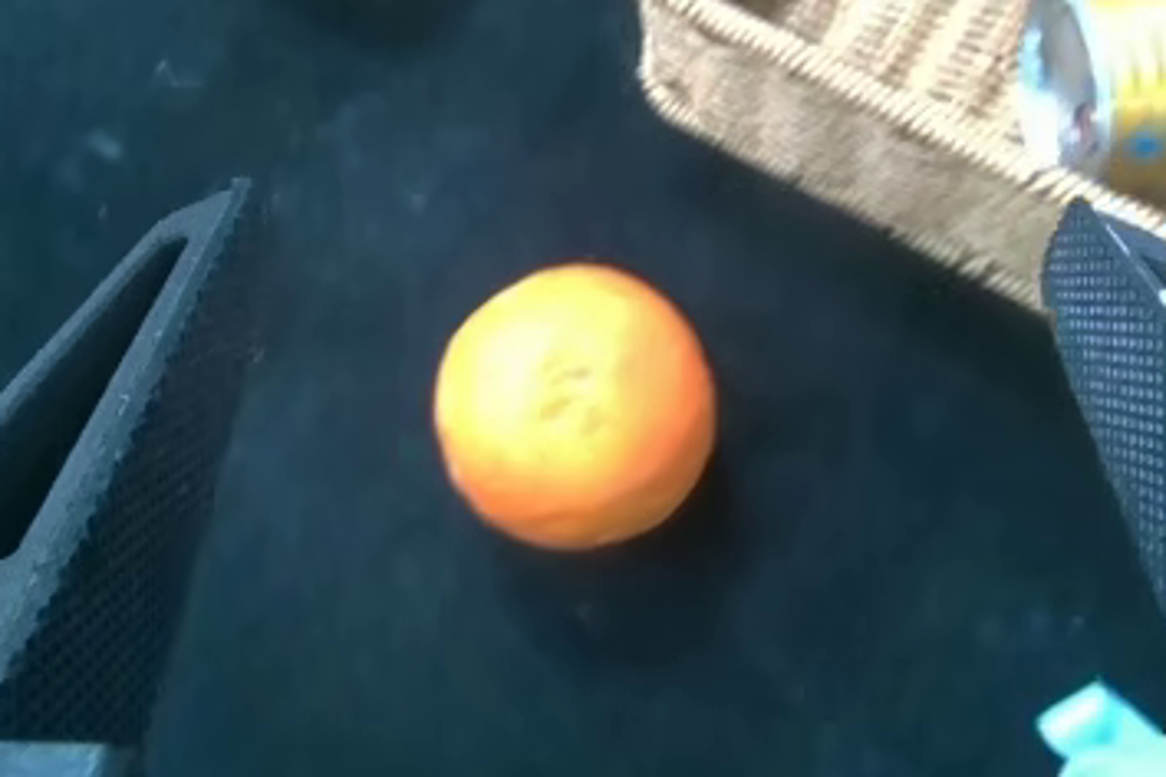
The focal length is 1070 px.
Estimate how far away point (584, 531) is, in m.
0.258
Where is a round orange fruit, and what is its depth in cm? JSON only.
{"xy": [571, 373], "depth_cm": 25.3}
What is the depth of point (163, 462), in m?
0.097
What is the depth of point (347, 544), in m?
0.313
